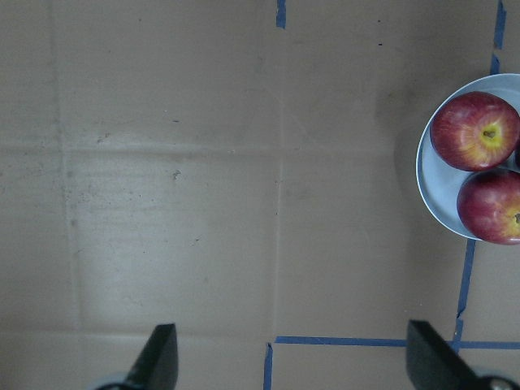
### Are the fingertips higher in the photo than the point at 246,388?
Yes.

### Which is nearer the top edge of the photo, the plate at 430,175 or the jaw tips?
The plate at 430,175 is closer to the top edge than the jaw tips.

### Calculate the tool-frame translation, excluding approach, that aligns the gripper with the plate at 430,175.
It's 17.6 centimetres to the right and 5.4 centimetres up.

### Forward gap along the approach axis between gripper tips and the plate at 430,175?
Around 27.4 centimetres forward.

